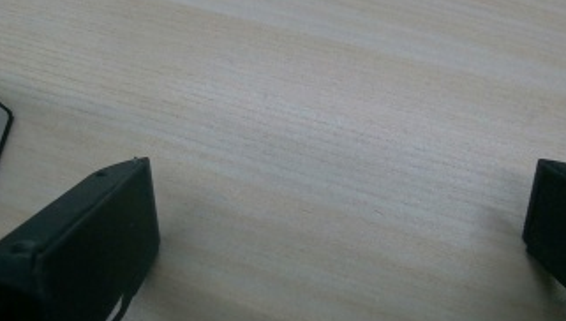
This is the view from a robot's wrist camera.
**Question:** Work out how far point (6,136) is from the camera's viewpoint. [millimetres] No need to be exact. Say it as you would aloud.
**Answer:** one hundred fourteen millimetres

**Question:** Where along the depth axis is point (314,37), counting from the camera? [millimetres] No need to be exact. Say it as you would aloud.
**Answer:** one hundred twenty-five millimetres

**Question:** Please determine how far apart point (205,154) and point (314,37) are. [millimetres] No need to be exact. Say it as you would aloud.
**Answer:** fifty-three millimetres

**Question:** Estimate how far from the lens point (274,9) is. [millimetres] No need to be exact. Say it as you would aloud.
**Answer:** one hundred thirty-one millimetres

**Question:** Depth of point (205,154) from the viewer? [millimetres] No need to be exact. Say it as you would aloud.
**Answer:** one hundred nine millimetres

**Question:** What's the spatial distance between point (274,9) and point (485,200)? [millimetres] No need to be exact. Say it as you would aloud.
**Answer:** ninety-one millimetres

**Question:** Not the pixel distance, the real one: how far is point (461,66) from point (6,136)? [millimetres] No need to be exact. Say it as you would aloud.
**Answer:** one hundred thirty-eight millimetres

